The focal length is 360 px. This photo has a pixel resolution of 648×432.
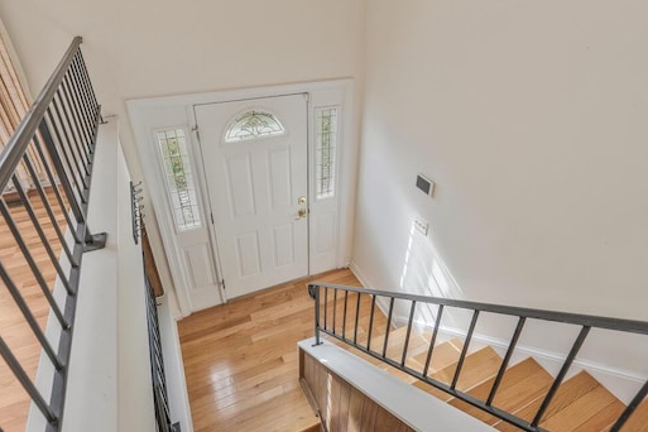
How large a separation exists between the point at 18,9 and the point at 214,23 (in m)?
1.18

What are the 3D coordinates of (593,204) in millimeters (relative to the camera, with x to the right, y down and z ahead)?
(1241, -58, 1666)

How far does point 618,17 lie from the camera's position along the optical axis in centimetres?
141

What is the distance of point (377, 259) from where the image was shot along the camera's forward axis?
12.7 ft

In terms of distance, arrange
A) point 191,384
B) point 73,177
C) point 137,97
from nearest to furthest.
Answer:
1. point 73,177
2. point 137,97
3. point 191,384

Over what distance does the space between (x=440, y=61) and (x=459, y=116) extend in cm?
41

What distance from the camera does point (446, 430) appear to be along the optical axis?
4.19 feet

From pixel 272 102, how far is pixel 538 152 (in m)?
2.12

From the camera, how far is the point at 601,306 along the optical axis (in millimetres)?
1735

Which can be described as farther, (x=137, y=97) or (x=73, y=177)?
(x=137, y=97)

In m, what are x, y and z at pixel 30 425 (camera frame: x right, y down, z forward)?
(-0.76, 0.54, 0.97)

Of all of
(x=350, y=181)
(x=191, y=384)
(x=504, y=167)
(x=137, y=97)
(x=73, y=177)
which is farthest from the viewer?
(x=350, y=181)

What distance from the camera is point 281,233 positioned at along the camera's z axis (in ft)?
12.8

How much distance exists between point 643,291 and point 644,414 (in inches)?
20.3

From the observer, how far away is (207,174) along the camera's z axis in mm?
3241

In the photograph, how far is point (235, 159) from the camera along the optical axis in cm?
329

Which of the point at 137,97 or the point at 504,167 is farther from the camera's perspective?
the point at 137,97

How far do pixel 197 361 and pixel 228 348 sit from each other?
0.29 metres

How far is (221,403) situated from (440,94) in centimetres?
295

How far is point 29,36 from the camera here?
2.30m

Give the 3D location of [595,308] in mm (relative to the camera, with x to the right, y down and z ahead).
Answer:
(1314, 445, 1768)

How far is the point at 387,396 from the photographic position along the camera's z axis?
1.59 metres

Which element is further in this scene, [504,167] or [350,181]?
[350,181]
